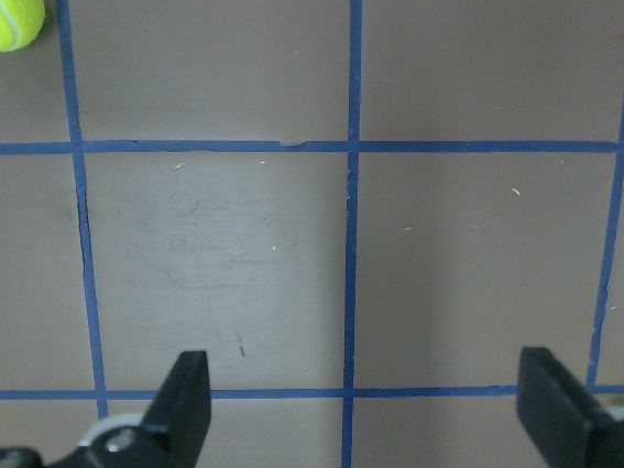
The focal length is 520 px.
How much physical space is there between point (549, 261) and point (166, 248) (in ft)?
1.157

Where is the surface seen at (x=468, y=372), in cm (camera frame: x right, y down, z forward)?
(15.2, 13.5, 49.8)

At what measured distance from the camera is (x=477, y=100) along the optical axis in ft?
1.444

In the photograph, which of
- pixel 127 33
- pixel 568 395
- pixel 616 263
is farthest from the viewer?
pixel 616 263

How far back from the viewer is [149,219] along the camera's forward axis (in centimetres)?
46.4

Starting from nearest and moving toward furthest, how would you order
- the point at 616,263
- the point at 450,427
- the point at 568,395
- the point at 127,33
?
the point at 568,395 → the point at 127,33 → the point at 616,263 → the point at 450,427

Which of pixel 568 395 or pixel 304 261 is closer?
pixel 568 395

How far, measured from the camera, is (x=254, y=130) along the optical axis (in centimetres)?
44.6

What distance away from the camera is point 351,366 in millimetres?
496

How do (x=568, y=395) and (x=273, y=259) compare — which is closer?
(x=568, y=395)

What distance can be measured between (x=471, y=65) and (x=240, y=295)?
288mm

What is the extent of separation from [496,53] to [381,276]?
219mm

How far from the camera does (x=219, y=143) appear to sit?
0.449m

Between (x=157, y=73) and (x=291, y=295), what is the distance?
22.6 cm

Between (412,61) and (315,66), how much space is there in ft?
0.269

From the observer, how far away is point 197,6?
1.391 feet

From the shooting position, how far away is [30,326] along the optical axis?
19.16 inches

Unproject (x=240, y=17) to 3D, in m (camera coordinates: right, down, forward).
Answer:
(-0.059, -0.179, 0.426)

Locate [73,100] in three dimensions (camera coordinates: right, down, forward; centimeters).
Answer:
(-20.2, -11.3, 44.1)

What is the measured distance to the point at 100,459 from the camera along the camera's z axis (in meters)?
0.094

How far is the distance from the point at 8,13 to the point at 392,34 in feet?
0.960

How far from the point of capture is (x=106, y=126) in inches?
17.55

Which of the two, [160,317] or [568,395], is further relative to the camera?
[160,317]
